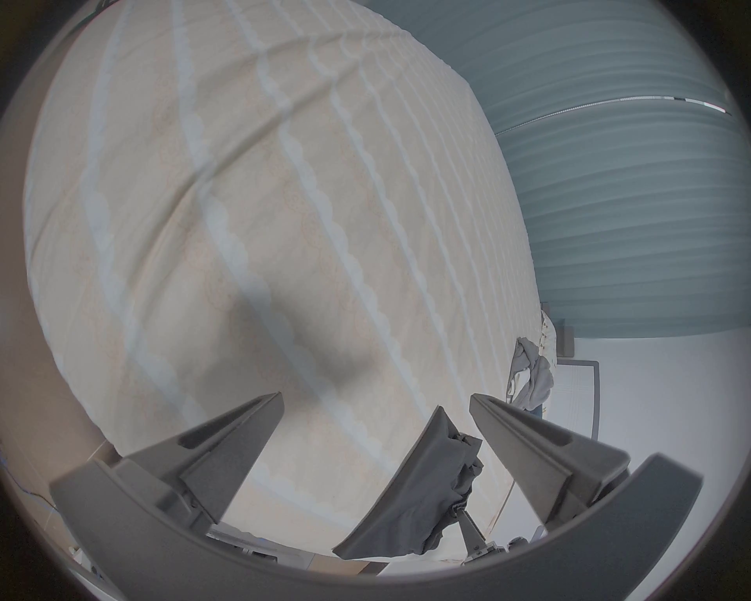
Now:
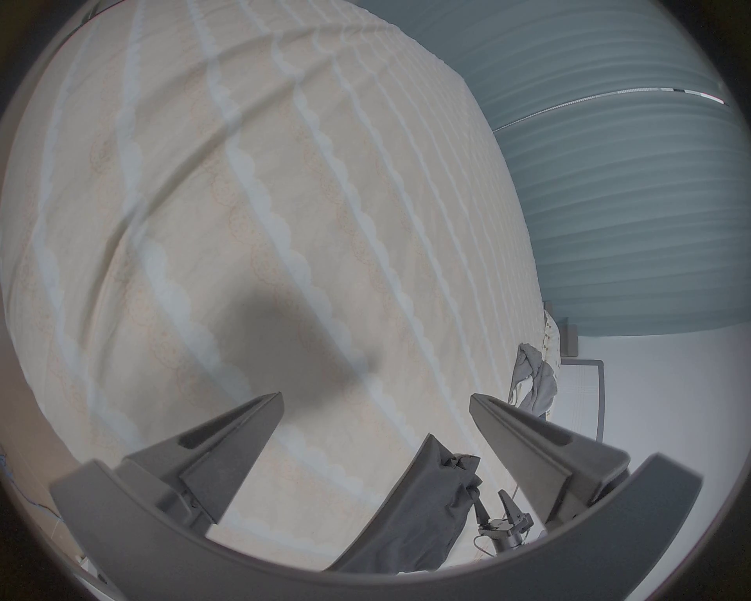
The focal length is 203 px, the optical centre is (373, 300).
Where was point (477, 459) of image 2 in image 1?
[479, 441]
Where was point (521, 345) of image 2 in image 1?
[519, 339]
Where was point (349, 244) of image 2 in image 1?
[377, 223]
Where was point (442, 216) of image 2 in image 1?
[450, 209]
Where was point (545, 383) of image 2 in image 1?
[541, 375]
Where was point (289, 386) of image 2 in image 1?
[326, 338]
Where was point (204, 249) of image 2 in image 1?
[262, 211]
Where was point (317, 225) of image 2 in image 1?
[352, 204]
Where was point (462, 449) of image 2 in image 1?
[466, 429]
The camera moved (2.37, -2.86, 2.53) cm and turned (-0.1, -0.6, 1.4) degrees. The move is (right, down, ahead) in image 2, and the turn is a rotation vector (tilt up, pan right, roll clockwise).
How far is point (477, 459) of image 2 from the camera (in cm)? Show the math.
Match in image 1: (479, 441)
Lens distortion: too large to triangulate
Depth ~ 29.8 cm
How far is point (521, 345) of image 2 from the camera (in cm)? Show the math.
Match in image 1: (519, 339)
Lens distortion: too large to triangulate
Depth ~ 54.3 cm
